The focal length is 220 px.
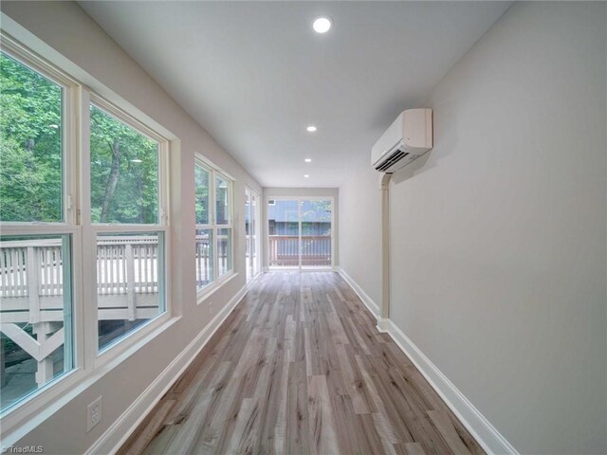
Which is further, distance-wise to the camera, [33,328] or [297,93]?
[297,93]

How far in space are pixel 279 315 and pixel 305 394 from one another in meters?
1.63

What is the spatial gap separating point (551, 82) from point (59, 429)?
8.85 feet

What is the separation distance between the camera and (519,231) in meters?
1.13

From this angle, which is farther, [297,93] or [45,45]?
[297,93]

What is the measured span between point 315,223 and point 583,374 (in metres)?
5.84

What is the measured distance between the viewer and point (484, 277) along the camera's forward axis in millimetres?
1351

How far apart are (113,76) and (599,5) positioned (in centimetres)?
227

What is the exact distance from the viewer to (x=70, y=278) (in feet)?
3.91

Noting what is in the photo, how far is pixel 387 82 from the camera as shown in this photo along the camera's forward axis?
67.8 inches

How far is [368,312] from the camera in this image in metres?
3.39

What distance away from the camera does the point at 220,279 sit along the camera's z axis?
325 centimetres

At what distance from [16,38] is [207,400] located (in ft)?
7.45

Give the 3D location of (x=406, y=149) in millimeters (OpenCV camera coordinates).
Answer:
(867, -659, 1894)

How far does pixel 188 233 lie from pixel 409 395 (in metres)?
2.34

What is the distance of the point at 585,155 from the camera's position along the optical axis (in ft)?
2.85

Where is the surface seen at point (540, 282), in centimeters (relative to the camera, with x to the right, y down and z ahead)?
(109, 26, 104)

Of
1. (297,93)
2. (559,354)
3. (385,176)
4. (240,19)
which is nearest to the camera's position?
(559,354)

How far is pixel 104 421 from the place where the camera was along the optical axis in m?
1.25

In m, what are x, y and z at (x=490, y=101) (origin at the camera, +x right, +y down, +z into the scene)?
(1.08, -0.72, 1.29)

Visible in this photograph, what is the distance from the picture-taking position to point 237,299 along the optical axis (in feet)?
12.6

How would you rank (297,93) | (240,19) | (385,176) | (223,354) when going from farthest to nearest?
(385,176)
(223,354)
(297,93)
(240,19)

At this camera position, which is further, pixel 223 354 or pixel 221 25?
pixel 223 354
